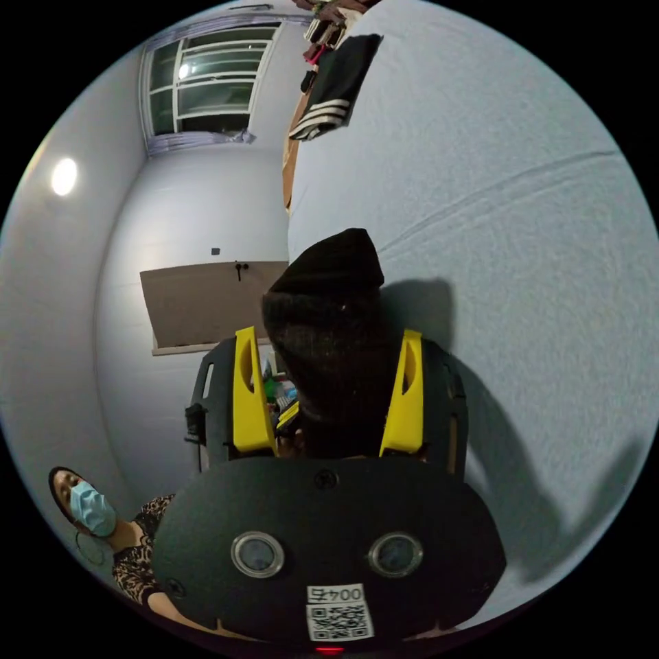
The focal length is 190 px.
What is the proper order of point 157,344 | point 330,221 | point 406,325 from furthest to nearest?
point 157,344 → point 330,221 → point 406,325

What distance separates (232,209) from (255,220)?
40.5cm

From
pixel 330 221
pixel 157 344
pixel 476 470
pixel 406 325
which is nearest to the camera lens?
pixel 476 470

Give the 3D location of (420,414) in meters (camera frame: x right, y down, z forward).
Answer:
(0.036, 0.031, 0.068)

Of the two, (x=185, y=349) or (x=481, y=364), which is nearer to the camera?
(x=481, y=364)

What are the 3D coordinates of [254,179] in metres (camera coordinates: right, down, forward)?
(-1.189, -2.429, 2.265)

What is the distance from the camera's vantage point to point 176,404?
1.85 m

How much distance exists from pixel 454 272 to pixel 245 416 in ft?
0.46

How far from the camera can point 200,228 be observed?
2.03 meters

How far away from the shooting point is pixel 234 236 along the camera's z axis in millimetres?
2200

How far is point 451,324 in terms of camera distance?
0.11m

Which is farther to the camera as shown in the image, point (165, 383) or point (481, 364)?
point (165, 383)

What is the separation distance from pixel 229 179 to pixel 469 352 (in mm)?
3568

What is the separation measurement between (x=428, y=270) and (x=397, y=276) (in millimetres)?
34

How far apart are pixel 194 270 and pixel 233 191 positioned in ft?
5.32

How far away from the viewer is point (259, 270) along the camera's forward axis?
181.7cm

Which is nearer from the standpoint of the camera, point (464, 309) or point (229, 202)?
point (464, 309)

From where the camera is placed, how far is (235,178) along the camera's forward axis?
7.109 feet

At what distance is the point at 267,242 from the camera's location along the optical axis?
2356mm

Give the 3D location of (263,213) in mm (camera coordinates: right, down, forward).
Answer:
(-958, -1756, 2333)

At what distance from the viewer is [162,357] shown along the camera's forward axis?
1.78m

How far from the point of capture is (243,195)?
87.52 inches

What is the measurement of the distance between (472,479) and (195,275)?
7.186 ft
